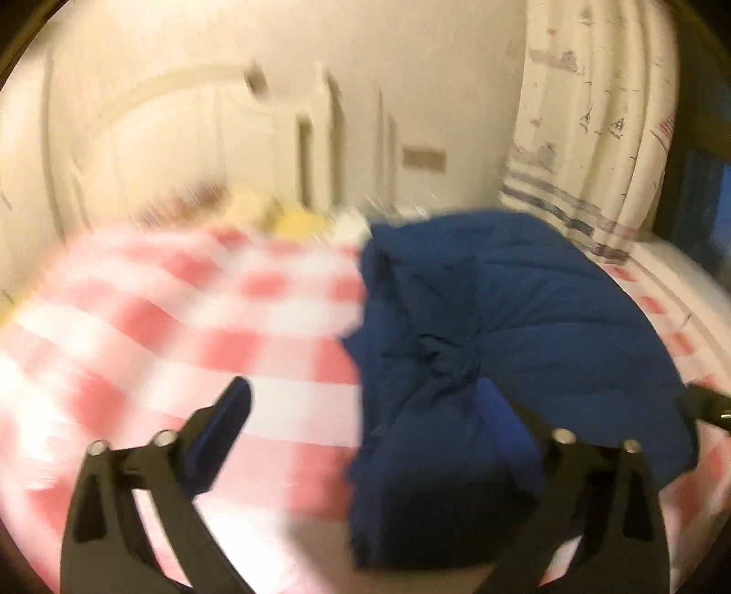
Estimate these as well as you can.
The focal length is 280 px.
Query: Guess how far the spot at pixel [157, 401] is from the lens. Tell me briefly.
Result: Maybe 18.7 centimeters.
Query: Tell me the distance from the camera to the spot at pixel [340, 507]. Tell me briefly.
Result: Close to 14.0 centimeters.
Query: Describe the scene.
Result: A bed with a checked cover stands against a pale wall, with a cream headboard at the far end. A large, creased dark blue fabric item lies on it, and a patterned curtain hangs by a window on the right. The open gripper fingers are in the foreground, and much of the background is blurry.
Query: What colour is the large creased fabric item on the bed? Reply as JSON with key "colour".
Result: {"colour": "dark blue"}
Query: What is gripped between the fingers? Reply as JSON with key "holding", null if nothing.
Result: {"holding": null}
Query: Which one is closer to the lens, the red-and-white checked bedcover at [183, 329] or the spot at pixel [134, 401], in this image? Answer in a sentence.
Result: The closer one is the spot at pixel [134, 401].
